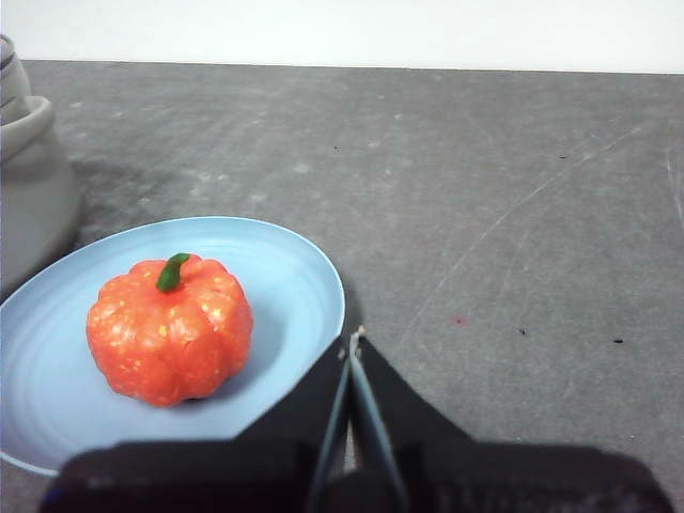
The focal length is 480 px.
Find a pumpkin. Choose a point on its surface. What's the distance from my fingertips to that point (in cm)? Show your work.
Where the fingertips would meet: at (350, 348), depth: about 13.4 cm
Pumpkin: at (169, 323), depth: about 22.5 cm
Forward = object depth - fingertip depth = 22.5 - 13.4 = 9.1 cm
Right of the fingertips: about -8.4 cm
Down from the fingertips: about 0.6 cm
Total distance = sqrt(forward^2 + right^2 + down^2) = sqrt(9.1^2 + (-8.4)^2 + 0.6^2) = 12.4 cm
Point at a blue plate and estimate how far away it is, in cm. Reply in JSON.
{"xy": [62, 410], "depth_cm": 25.1}
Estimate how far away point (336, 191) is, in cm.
43.1
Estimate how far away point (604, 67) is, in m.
0.676
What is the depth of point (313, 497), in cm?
7.4
